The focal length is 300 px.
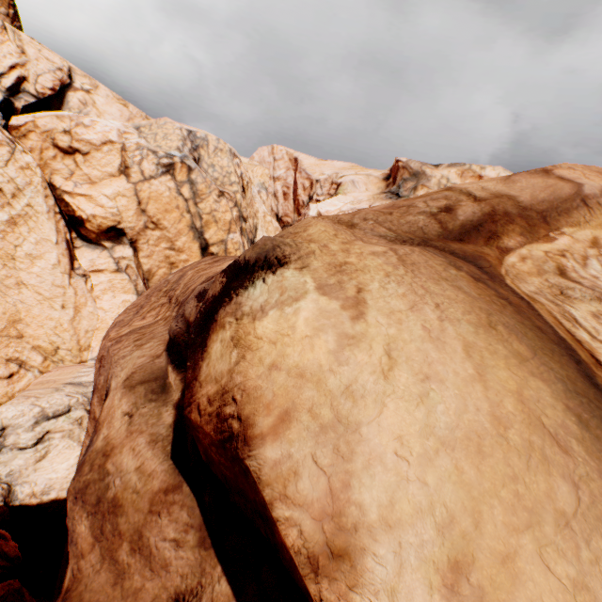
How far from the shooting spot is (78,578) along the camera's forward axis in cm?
369

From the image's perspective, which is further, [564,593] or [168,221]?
[168,221]

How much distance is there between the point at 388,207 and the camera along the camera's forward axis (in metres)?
6.27

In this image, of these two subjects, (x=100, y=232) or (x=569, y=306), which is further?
(x=100, y=232)

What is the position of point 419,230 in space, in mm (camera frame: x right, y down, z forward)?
(1967, -1168, 5016)

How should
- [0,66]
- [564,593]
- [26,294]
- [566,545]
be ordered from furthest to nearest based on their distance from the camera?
[0,66] > [26,294] > [566,545] > [564,593]

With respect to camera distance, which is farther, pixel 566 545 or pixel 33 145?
pixel 33 145

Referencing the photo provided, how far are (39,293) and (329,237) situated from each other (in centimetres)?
2320

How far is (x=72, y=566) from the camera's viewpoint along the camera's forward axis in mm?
3785

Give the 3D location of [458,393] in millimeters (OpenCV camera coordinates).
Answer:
(955, 562, 1824)

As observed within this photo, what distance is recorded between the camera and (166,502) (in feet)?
12.1

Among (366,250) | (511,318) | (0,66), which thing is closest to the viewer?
(511,318)

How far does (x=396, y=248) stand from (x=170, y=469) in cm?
398

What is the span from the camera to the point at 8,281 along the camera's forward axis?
18.1 m

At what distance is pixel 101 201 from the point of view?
23516 mm

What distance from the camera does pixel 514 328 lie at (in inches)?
96.2

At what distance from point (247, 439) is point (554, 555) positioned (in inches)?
58.9

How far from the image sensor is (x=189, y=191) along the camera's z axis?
28422 mm

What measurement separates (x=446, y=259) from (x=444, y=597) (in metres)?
3.06

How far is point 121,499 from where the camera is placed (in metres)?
3.87

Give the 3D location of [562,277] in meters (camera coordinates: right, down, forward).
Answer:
(3.41, -0.30, 3.92)

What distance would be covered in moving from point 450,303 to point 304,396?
153 cm

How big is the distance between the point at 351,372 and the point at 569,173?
268 inches
